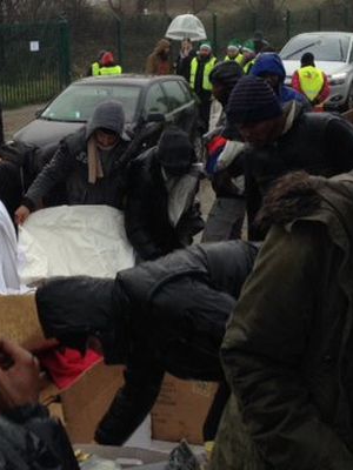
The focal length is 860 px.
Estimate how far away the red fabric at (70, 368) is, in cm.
353.5
